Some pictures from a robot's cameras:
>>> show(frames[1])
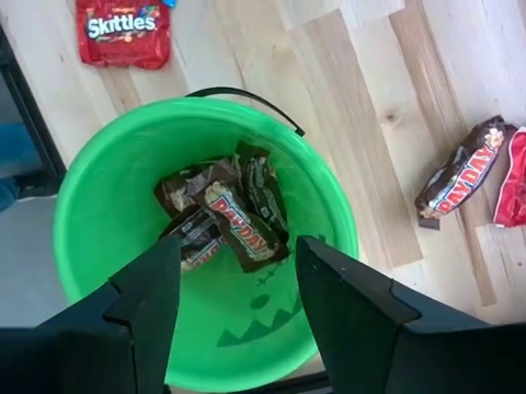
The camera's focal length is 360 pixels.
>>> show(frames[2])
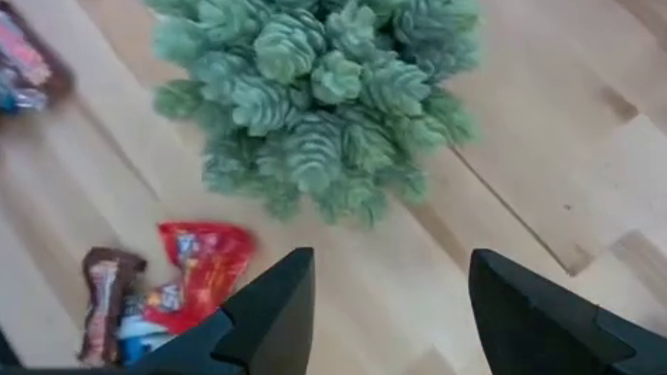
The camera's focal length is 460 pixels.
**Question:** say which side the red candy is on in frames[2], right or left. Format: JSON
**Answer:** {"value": "left"}

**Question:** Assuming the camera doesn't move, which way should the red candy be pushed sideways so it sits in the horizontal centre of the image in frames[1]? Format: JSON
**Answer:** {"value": "right"}

